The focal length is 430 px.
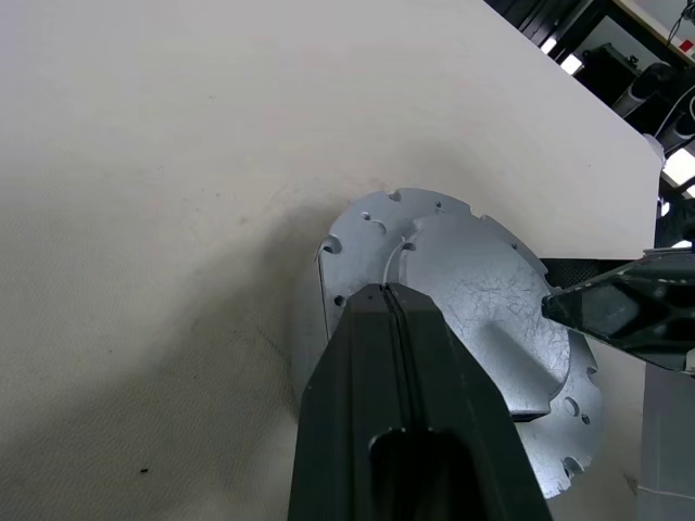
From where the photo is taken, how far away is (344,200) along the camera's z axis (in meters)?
0.17

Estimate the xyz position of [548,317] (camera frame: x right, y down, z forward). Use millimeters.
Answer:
(58, 16, 122)

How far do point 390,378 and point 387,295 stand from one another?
32mm

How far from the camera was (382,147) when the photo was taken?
206mm

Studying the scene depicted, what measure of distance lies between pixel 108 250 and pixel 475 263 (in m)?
0.10

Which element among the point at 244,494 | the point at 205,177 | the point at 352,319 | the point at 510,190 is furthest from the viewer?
the point at 510,190

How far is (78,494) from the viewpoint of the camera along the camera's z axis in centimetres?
9.1

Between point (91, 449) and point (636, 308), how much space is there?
0.445 feet

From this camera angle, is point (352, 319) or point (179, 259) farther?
point (179, 259)

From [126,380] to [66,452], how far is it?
0.062 ft

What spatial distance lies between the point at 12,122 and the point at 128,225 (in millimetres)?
45

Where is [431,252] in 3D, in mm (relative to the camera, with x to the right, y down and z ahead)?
(24, -3, 120)

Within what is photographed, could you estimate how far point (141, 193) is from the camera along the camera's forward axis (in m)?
0.13

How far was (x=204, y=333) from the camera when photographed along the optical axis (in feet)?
0.39

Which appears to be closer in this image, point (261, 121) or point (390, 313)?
point (390, 313)

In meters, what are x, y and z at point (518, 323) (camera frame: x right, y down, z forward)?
(0.048, 0.017, 0.119)

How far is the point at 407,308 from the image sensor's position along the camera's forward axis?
7.6cm

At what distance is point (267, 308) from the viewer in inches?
5.25

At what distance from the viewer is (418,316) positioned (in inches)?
2.89

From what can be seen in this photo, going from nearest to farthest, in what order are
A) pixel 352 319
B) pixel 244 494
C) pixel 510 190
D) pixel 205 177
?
pixel 352 319
pixel 244 494
pixel 205 177
pixel 510 190

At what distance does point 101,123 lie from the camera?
0.14 m

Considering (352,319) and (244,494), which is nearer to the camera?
(352,319)

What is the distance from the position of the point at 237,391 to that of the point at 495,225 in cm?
9.6
